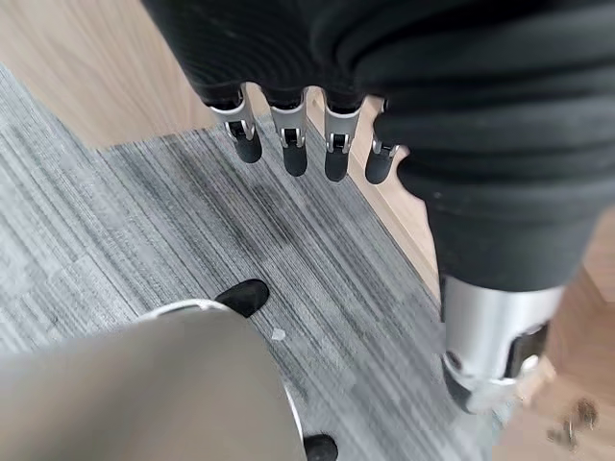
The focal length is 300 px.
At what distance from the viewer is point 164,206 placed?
1.918ft

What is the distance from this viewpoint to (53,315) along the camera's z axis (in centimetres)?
52.6

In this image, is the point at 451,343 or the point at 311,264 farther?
the point at 311,264

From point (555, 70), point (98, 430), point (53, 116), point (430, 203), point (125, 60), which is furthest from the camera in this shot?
point (53, 116)

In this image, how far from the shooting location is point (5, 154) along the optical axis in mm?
536

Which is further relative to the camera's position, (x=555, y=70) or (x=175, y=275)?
(x=175, y=275)

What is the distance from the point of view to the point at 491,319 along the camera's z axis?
69 mm

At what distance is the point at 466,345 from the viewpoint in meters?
0.078

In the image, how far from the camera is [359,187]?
671 mm

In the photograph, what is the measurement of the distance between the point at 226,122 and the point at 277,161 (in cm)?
52.1

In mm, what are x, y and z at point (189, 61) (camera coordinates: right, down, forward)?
(-33, -50, 81)

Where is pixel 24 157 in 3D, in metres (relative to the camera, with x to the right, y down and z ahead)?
(-0.525, -0.164, 0.543)

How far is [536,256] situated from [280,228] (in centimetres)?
58.3

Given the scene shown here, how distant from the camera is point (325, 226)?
64.9 cm

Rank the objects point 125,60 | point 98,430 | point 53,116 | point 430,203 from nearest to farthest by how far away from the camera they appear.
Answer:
point 430,203 → point 98,430 → point 125,60 → point 53,116

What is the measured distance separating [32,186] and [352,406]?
2.411ft

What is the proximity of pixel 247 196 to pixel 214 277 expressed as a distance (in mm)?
177

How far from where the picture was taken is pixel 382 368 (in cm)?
63.8

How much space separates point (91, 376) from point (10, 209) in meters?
0.596

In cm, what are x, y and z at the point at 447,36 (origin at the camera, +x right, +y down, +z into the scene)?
(2.0, -3.2, 4.6)

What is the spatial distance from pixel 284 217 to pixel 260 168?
115mm

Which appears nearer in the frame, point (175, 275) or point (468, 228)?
point (468, 228)

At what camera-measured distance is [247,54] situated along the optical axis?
72 mm
